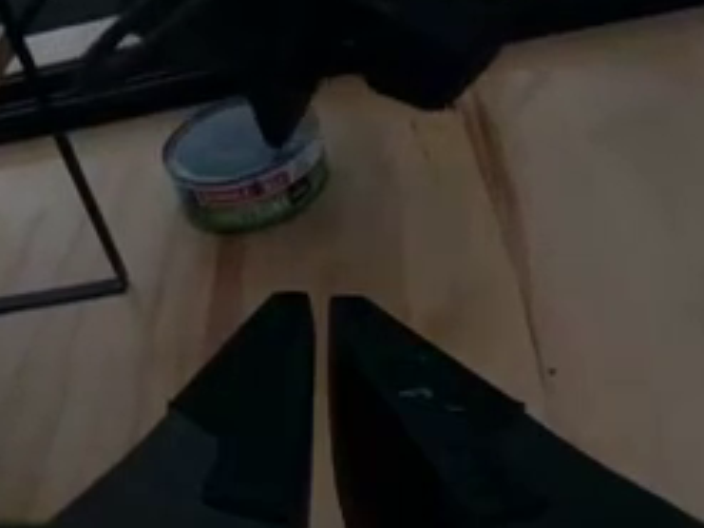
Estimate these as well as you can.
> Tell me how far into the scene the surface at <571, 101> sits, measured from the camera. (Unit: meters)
0.512 m
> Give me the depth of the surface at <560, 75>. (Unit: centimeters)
53.6 cm
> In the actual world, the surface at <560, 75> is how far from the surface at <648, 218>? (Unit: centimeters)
14.0 cm
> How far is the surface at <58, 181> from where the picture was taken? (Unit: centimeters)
56.2 cm
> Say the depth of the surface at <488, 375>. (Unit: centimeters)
37.2 cm
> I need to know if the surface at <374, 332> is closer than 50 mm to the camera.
no
